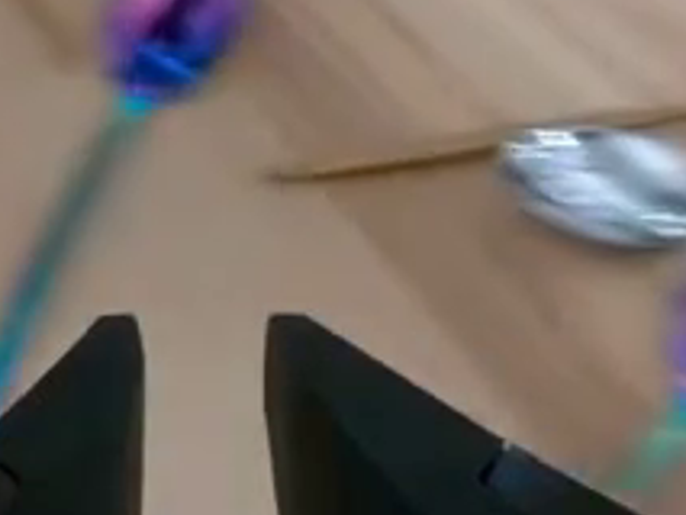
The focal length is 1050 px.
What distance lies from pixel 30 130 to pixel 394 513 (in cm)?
26.4

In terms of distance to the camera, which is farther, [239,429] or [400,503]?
[239,429]

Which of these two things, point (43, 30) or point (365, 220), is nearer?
point (365, 220)

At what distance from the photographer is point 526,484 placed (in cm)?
7.5

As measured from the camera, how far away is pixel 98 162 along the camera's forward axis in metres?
0.310

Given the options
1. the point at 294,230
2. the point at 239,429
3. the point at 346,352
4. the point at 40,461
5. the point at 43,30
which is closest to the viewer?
the point at 40,461

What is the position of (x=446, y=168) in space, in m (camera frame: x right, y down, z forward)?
(0.027, -0.025, 0.307)

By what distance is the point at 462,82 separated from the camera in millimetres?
321

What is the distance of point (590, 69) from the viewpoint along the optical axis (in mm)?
322

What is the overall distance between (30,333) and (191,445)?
0.056 meters

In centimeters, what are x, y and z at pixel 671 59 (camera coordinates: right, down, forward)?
(9.2, -5.8, 32.2)

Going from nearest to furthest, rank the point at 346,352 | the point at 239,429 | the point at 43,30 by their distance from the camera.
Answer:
the point at 346,352, the point at 239,429, the point at 43,30

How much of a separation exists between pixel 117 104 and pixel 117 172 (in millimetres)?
25

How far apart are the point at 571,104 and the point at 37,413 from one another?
25.9 centimetres

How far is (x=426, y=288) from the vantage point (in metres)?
0.290

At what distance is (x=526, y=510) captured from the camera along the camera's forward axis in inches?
2.79

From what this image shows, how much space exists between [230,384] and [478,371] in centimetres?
6.3

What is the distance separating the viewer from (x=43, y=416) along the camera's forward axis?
7.8 centimetres

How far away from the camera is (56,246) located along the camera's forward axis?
0.297 m

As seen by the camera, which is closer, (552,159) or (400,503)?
(400,503)

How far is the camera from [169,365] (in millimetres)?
280

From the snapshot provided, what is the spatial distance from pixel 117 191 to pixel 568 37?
14.2 cm

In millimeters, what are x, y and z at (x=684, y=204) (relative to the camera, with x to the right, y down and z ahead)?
(85, -15, 293)
